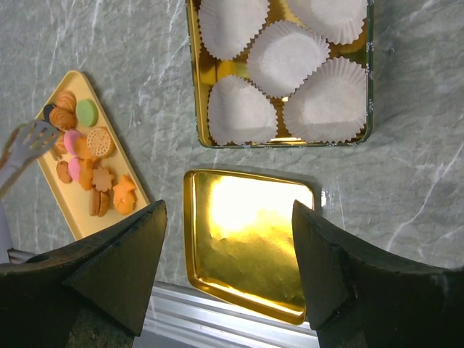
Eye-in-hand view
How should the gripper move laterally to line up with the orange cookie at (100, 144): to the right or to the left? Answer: left
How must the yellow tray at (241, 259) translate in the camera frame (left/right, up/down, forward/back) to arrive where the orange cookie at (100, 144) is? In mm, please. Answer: 218 left / 157 up / 69 forward
